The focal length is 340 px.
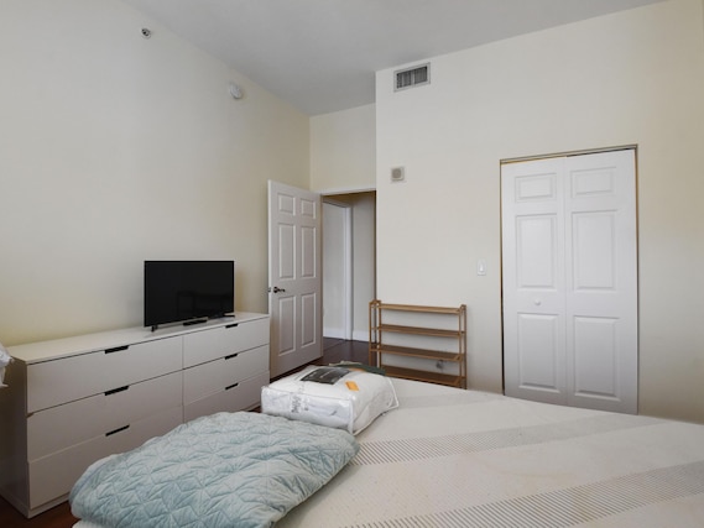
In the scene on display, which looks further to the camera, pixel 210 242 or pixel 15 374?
pixel 210 242

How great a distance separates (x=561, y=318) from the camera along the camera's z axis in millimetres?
2532

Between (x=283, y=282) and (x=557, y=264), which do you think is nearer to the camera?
(x=557, y=264)

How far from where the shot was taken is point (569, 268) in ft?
8.20

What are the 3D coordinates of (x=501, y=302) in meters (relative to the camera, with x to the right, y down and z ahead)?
(1.24, 0.32, 2.72)

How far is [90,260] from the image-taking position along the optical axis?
89.4 inches

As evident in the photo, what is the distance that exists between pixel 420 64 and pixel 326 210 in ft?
8.70

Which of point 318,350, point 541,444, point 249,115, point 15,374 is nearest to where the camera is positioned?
point 541,444

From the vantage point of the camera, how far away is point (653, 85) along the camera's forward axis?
7.42 feet

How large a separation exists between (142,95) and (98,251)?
119cm

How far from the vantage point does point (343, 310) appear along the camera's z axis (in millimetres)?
5161

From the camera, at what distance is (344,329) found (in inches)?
203

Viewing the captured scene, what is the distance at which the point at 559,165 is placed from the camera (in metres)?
2.53

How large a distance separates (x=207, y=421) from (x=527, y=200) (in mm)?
2608

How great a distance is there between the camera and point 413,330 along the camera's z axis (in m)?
2.92

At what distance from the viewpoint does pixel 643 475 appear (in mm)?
919

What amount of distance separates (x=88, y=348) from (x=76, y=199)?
37.9 inches

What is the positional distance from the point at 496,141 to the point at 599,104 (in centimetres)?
73

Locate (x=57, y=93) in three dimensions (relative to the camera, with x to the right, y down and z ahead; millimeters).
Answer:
(-1764, -1027, 2130)

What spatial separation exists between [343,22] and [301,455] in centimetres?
286

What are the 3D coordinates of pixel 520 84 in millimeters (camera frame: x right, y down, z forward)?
(1359, -1442, 2652)

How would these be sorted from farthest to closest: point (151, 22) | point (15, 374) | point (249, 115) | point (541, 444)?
point (249, 115) → point (151, 22) → point (15, 374) → point (541, 444)

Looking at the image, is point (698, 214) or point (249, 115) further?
point (249, 115)
